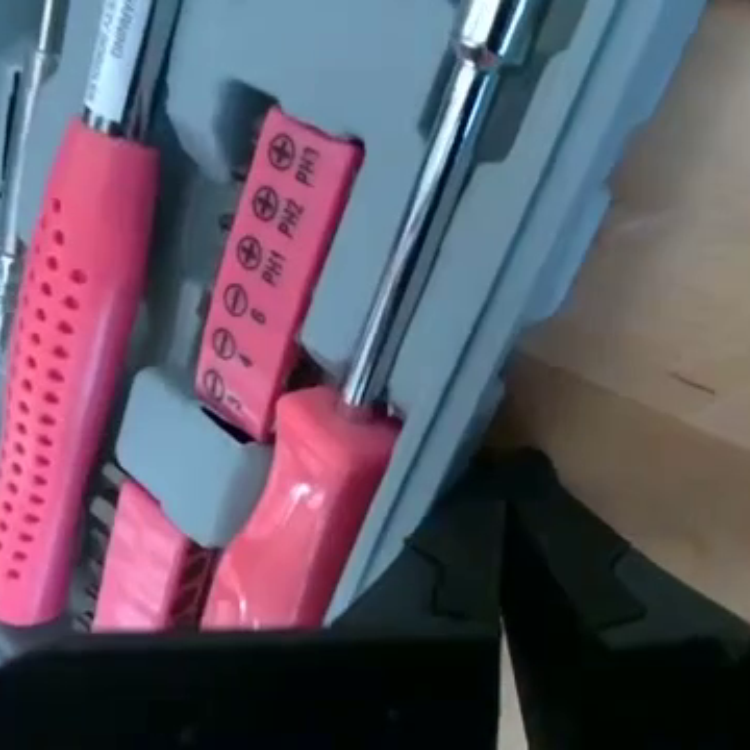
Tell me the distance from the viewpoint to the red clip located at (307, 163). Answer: 3 inches.
